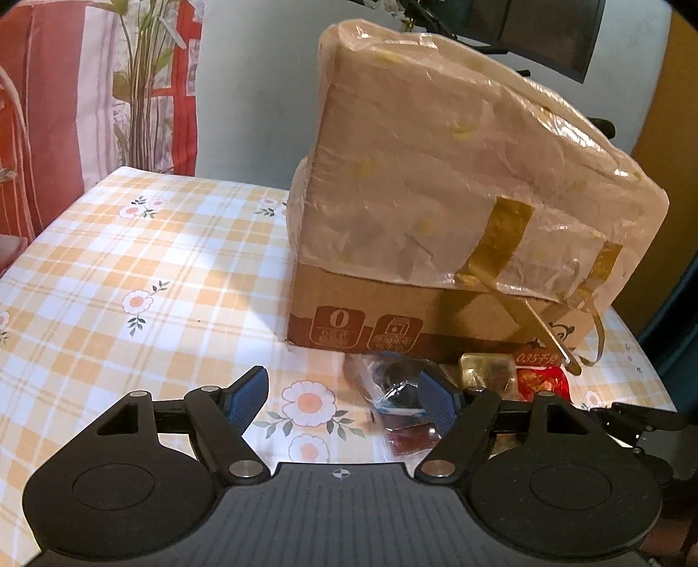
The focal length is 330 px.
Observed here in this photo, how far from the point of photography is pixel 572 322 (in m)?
0.243

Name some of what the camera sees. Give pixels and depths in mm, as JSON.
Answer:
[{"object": "orange-and-white checked tablecloth", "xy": [131, 262], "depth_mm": 283}]

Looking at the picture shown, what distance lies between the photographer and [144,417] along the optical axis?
0.241 feet

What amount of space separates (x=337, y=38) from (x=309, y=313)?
0.572ft

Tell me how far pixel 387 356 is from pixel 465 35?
172.8cm

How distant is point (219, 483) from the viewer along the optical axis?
57mm

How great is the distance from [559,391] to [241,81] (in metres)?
1.233

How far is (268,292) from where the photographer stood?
0.976 ft

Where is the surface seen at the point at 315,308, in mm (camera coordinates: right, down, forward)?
(-18, 9, 224)

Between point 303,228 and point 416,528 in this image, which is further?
point 303,228

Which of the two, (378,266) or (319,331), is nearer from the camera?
(378,266)

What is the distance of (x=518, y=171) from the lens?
0.153 m

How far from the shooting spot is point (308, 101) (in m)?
1.205

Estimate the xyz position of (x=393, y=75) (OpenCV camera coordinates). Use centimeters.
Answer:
(2.4, -10.1, 12.4)

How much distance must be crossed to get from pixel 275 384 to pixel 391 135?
18.1 cm

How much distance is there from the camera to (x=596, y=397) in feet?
0.896

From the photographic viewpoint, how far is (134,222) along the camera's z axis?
1.092 feet

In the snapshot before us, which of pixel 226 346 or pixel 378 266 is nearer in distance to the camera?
pixel 378 266
